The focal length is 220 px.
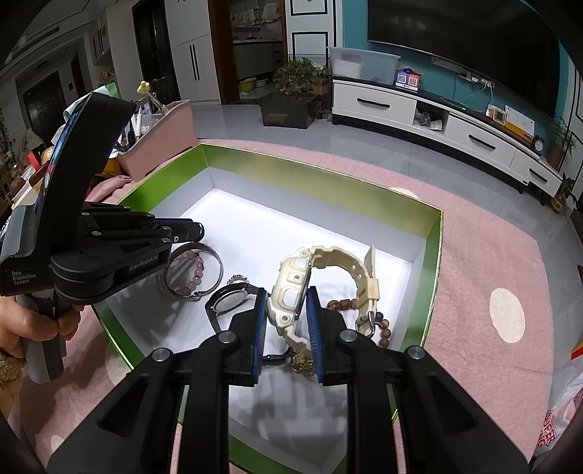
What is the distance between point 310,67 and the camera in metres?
1.385

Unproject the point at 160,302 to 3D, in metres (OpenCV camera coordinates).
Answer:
(-0.125, 0.064, 0.187)

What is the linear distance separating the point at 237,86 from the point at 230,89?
0.152 metres

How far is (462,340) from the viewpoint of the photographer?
14.3 centimetres

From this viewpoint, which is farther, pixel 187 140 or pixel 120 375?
pixel 187 140

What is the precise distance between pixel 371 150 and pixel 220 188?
4.158ft

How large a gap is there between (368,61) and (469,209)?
1.440m

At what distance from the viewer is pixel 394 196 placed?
16.8 centimetres

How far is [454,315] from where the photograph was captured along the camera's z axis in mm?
160

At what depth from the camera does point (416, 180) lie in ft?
0.972

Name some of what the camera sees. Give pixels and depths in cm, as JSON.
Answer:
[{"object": "green-walled box", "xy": [321, 175], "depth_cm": 19.5}, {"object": "cream watch", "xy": [291, 287], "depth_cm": 11.5}]

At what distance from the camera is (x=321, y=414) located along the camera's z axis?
4.78 inches

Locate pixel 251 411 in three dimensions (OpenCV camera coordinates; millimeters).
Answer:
(-26, 127, 125)

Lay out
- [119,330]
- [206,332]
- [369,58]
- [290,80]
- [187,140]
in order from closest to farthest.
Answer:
[119,330] → [206,332] → [187,140] → [369,58] → [290,80]

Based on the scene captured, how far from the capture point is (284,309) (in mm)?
112

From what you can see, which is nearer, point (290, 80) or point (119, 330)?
point (119, 330)

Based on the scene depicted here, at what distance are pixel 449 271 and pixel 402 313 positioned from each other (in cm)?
9.0

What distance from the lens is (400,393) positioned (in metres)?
0.056
